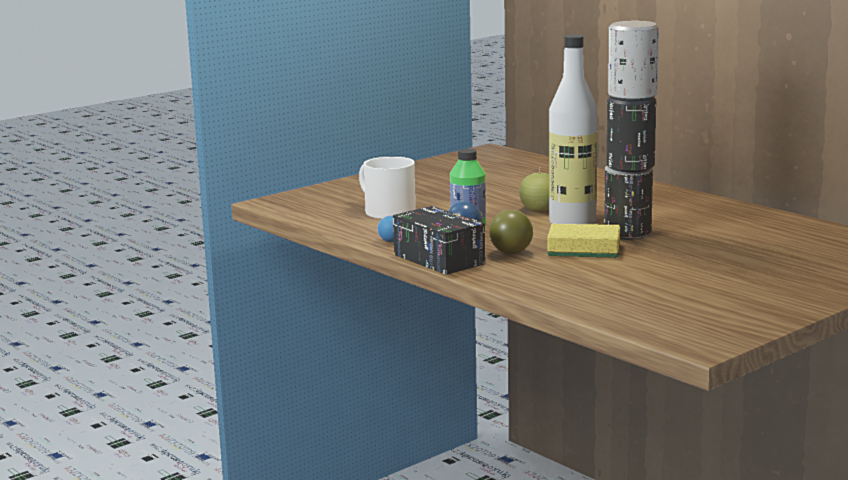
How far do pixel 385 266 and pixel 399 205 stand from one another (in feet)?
0.70

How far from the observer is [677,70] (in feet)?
8.08

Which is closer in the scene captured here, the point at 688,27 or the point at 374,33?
the point at 688,27

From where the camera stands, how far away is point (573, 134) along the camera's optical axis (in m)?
2.19

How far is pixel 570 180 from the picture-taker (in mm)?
2210

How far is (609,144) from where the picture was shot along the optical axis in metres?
2.13

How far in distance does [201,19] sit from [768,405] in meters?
1.20

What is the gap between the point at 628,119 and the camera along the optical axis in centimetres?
209.2

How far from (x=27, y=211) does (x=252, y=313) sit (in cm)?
258.3

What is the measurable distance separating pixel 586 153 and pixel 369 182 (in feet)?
1.20

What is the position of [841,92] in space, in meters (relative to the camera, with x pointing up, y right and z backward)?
(0.235, 0.666, -2.218)

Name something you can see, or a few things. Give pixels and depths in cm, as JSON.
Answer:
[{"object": "bottle", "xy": [468, 181], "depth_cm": 221.1}]

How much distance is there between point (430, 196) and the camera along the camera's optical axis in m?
2.43

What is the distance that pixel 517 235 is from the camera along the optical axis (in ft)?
6.79

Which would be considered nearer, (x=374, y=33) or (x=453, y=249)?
(x=453, y=249)

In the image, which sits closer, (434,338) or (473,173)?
(473,173)

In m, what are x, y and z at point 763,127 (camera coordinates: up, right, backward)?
(0.190, 0.573, -2.348)

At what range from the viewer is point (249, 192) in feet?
8.27
